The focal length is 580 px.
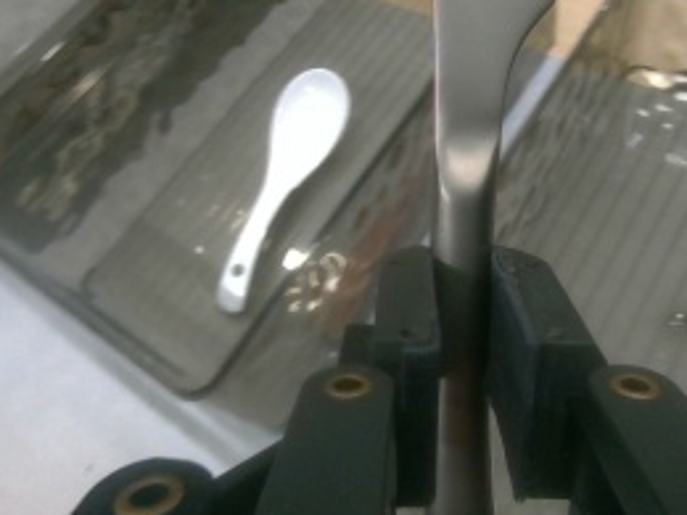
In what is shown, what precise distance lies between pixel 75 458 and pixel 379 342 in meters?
0.25

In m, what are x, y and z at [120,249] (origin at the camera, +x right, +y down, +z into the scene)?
(-0.118, -0.004, 0.323)

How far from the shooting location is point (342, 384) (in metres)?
0.07

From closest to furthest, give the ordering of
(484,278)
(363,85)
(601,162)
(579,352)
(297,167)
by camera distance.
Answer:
1. (579,352)
2. (484,278)
3. (601,162)
4. (297,167)
5. (363,85)

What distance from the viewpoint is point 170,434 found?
26.8cm

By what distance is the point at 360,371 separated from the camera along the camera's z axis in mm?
69

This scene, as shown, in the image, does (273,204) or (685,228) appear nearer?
(685,228)

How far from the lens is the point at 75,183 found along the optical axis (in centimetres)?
33.3

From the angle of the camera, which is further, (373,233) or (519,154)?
(373,233)

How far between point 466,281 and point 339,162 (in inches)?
9.02

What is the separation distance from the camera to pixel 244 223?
0.31m

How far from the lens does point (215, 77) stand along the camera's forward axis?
14.07 inches

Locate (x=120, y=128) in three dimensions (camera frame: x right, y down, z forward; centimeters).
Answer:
(-12.4, -7.3, 33.9)

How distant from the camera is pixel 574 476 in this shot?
0.07 m

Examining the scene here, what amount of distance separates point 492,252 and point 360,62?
0.27 m

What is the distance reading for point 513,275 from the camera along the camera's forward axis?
0.08 m

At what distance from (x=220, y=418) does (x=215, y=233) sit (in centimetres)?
9.7
